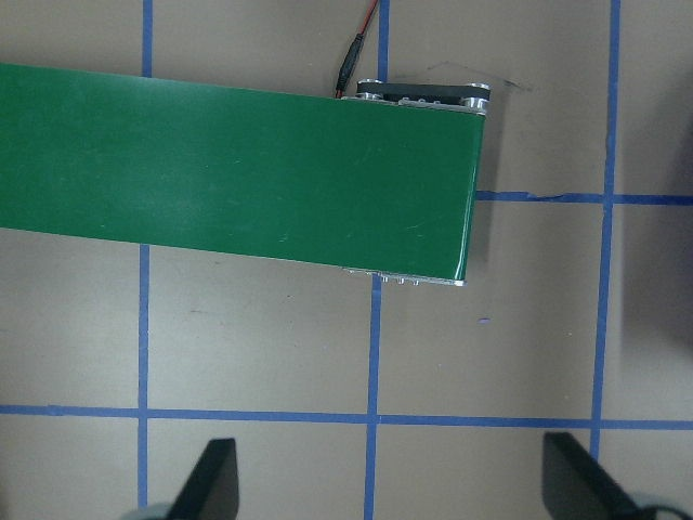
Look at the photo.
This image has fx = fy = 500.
Question: Depth comparison between point (489, 319) and point (461, 170): which is farther?
Answer: point (489, 319)

Question: So how far away from us is point (672, 356) in this picture, in cm?
Answer: 53.4 cm

Question: How distant is point (105, 208) from point (470, 290), in cm?
Answer: 36.5 cm

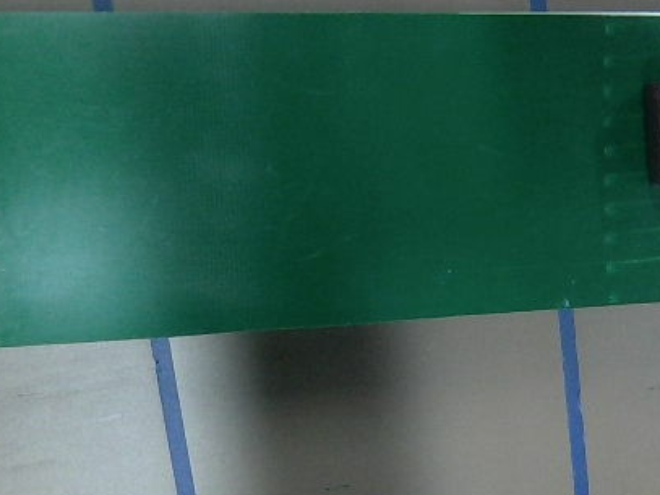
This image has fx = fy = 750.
Question: Depth comparison between point (20, 378) and point (195, 73): which is farther?
Answer: point (20, 378)

Question: So how far away from us is point (347, 343) in this picture, in cm?
Answer: 44.5 cm

Question: How distant is point (20, 378) from point (195, 73), in cm?
Answer: 20.4 cm

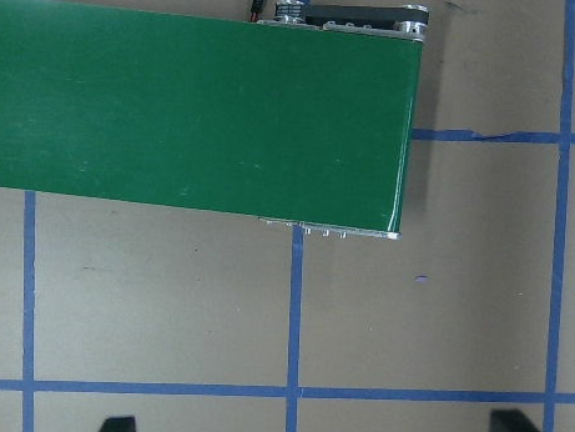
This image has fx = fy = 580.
Question: Depth comparison between point (384, 393) and point (316, 61): which is farther?
Answer: point (384, 393)

Question: So how far away from us is point (554, 121) in this picture, in cm?
Answer: 52.9 cm

Question: How distant is point (166, 21) from point (384, 393), in cm?
Answer: 38.0 cm

